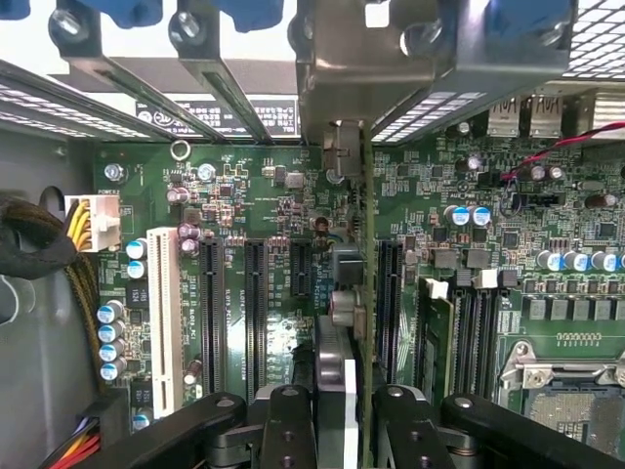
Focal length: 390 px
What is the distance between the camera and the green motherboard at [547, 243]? From the viewpoint of this photo, the green motherboard at [547, 243] is 180 mm away.
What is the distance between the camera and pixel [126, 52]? From the viewpoint of this photo, pixel [126, 52] is 67 mm away.
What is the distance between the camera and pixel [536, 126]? From the viewpoint of this photo, pixel [536, 126] is 159 mm away.
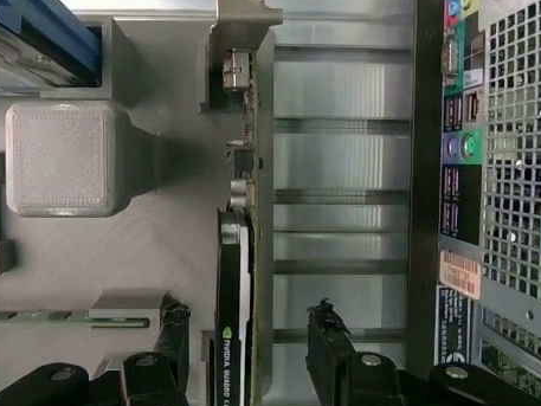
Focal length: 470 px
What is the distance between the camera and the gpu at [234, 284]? From the viewpoint of this photo, the gpu at [234, 284] is 181 mm away.
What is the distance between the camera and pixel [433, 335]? From the viewpoint of this photo, pixel [433, 335] is 261 mm away.
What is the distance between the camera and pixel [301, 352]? From the viewpoint of this photo, pixel [301, 352] is 271 mm away.
